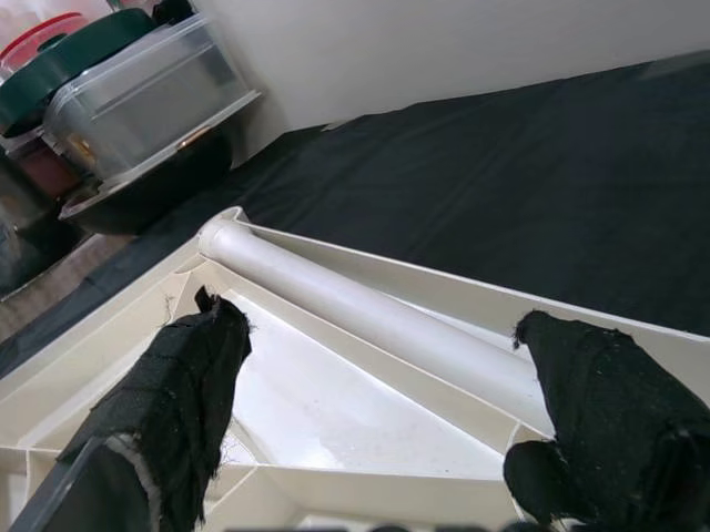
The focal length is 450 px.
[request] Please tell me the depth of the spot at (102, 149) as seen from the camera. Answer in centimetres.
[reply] Roughly 65.8 cm from the viewpoint.
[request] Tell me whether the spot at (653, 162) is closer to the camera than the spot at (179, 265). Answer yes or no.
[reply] Yes.
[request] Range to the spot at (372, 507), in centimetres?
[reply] Maybe 16.4 cm.
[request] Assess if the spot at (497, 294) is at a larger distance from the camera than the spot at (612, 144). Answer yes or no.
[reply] No.
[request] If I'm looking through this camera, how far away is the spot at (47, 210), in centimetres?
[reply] Approximately 87.4 cm.
